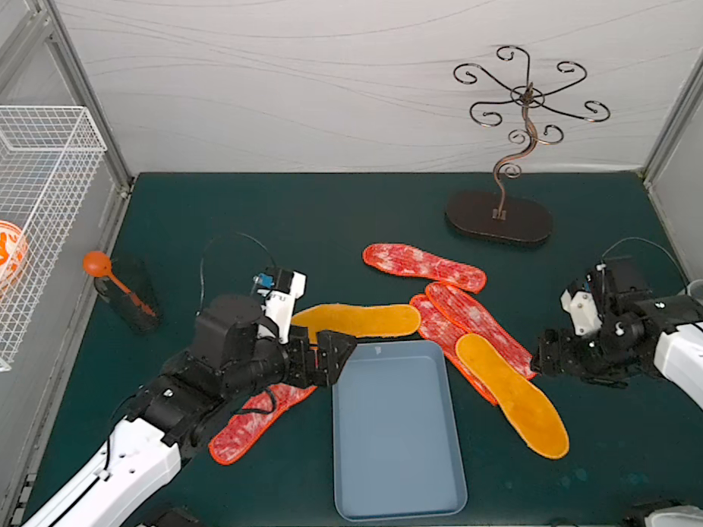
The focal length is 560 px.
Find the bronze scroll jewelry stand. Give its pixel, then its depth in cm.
(487, 213), 115.4 cm
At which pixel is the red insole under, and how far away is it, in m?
(432, 327), 0.995 m
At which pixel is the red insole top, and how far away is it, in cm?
(389, 258), 109.2 cm
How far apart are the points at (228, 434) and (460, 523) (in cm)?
37.1
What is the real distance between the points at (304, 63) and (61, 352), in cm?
70.5
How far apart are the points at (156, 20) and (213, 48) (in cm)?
10.8
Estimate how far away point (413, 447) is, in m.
0.859
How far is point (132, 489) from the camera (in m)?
0.491
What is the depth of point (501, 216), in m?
1.153
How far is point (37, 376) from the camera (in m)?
0.956
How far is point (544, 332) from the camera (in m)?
0.789
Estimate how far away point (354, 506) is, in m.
0.809
